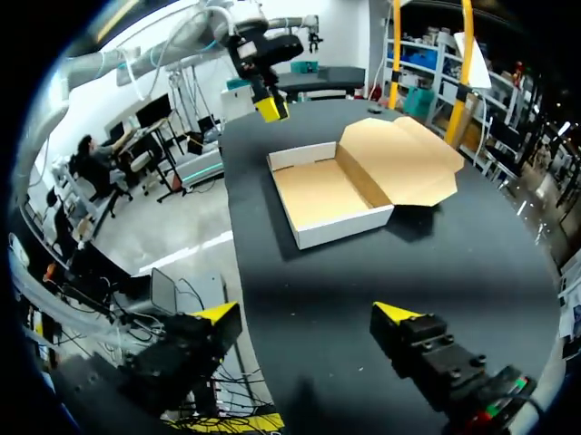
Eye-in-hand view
Taking 80 cm as the threshold, is the surface at (x=412, y=103) beyond it from the camera? Yes or no? yes
The surface at (x=450, y=262) is how far from the camera? about 23.2 cm
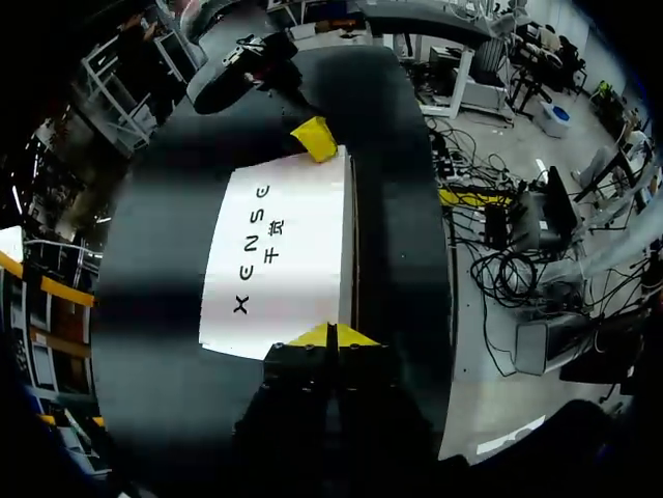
Taking 10 cm as the threshold, is the surface at (x=339, y=165) beyond it from the camera? Yes or no? yes
The surface at (x=411, y=190) is how far from the camera? about 23.1 cm
